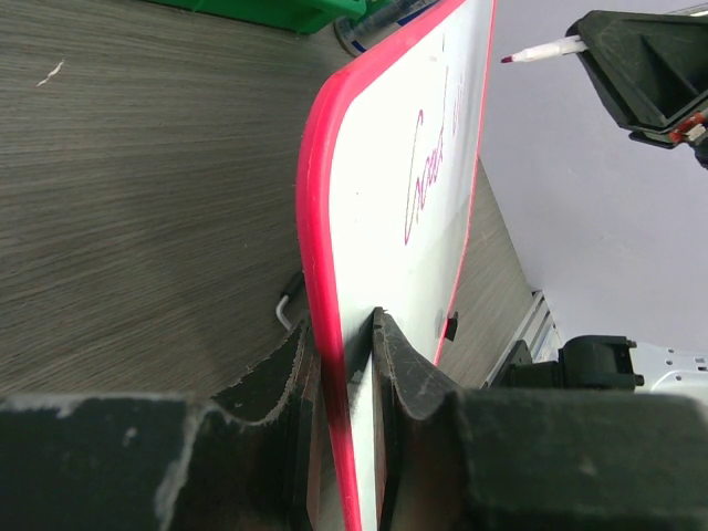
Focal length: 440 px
Input: Estimate the distance from the camera to the surface at x=625, y=222. In m, please.
Output: 0.72 metres
Input: Estimate the distance from the camera to the surface at x=634, y=170. In m, please.
Output: 0.69 metres
Input: Estimate the distance from the camera to the surface at x=407, y=386. In m, please.
Output: 0.08 metres
Input: Estimate the distance from the camera to the surface at x=678, y=179. In m, please.
Output: 0.67 metres
Input: Estimate the distance from the camera to the surface at x=354, y=82. In m, please.
Output: 0.10 metres
Input: Estimate the distance from the camera to the surface at x=248, y=310. In m, please.
Output: 0.29 metres
